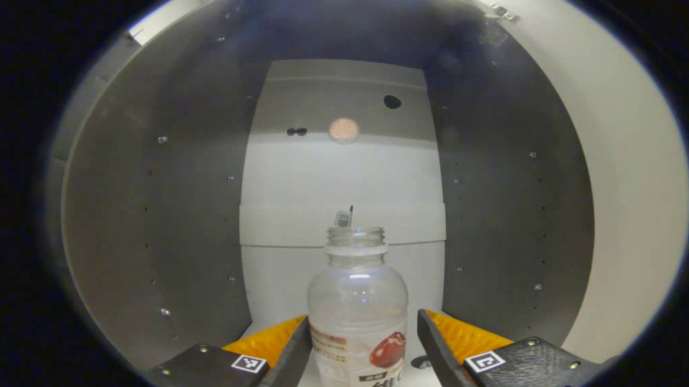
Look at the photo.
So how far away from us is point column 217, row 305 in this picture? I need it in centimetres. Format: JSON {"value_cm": 20}
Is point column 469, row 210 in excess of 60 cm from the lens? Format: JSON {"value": false}
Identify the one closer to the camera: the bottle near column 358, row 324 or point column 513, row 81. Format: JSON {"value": "bottle near column 358, row 324"}
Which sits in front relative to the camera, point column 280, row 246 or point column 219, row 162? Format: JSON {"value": "point column 219, row 162"}
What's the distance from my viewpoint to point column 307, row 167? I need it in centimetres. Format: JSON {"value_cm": 34}
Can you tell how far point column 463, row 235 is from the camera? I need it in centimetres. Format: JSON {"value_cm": 29}
